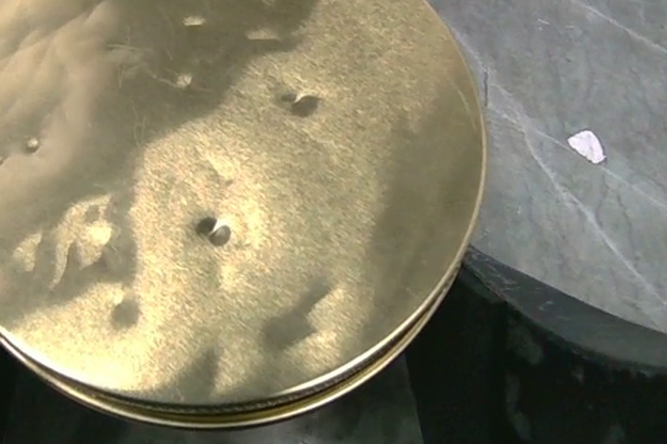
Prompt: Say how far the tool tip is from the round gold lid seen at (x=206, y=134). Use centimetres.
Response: around 6 cm

